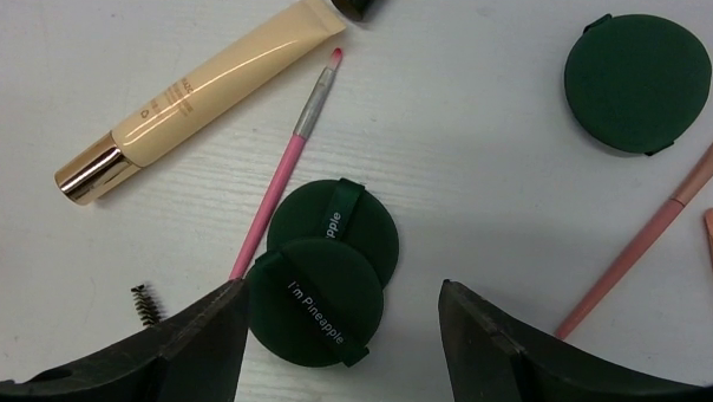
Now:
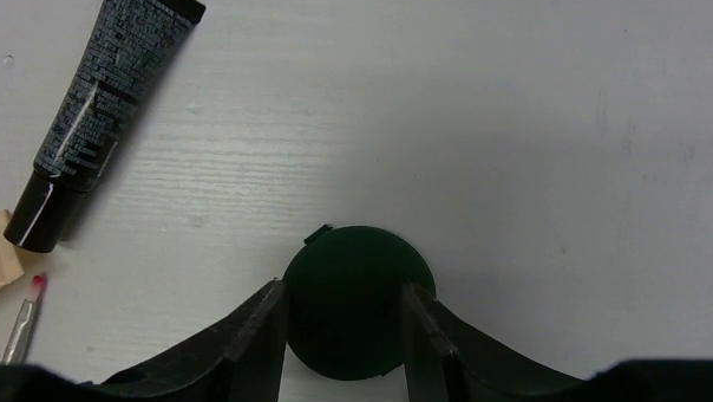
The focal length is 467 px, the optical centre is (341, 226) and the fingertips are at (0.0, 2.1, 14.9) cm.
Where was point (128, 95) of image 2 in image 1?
out of view
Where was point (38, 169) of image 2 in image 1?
out of view
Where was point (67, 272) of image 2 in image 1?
[360, 50]
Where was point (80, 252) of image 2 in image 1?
[374, 33]
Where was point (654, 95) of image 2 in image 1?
out of view
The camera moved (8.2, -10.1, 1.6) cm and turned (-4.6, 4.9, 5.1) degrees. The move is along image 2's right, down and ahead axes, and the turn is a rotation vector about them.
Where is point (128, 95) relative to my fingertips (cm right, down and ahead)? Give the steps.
Match in image 1: out of view, so can't triangulate
Depth by eye: about 14.8 cm
Right of the camera = (x - centre x) * depth / focal length = (128 - 341) * 14.8 / 467 = -6.8 cm
Down from the camera = (y - centre y) * depth / focal length = (95 - 226) * 14.8 / 467 = -4.2 cm
From the fingertips = (right, down, depth) - fingertips = (-6.8, -4.2, 14.8) - (0.0, 2.1, 14.9) = (-6.8, -6.3, -0.1) cm
If I closed now, would that point be between the fingertips? no
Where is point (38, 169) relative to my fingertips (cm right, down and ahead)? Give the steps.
Match in image 1: out of view, so can't triangulate
Depth by eye: about 14.5 cm
Right of the camera: about -9.6 cm
Down from the camera: about -1.8 cm
From the fingertips = (right, down, depth) - fingertips = (-9.6, -1.8, 14.5) - (0.0, 2.1, 14.9) = (-9.6, -3.9, -0.4) cm
If I closed now, would that point be between the fingertips? no
